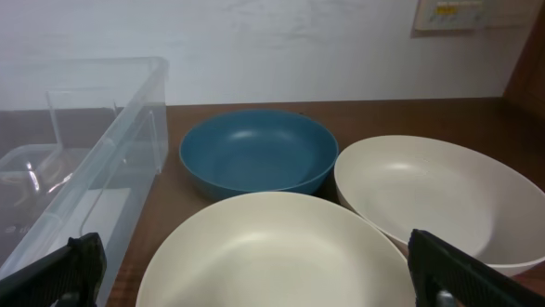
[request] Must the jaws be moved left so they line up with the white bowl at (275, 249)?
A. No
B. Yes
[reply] A
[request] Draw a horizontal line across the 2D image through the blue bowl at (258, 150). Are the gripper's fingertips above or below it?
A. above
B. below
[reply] B
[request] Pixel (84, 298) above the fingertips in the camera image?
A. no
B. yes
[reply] A
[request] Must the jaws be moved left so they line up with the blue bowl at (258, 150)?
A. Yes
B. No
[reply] B
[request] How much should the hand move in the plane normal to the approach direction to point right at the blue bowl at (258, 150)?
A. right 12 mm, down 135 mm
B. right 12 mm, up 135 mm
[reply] A
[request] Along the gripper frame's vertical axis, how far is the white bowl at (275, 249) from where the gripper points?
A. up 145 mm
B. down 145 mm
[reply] B
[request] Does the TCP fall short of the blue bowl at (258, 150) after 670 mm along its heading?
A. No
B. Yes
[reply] A
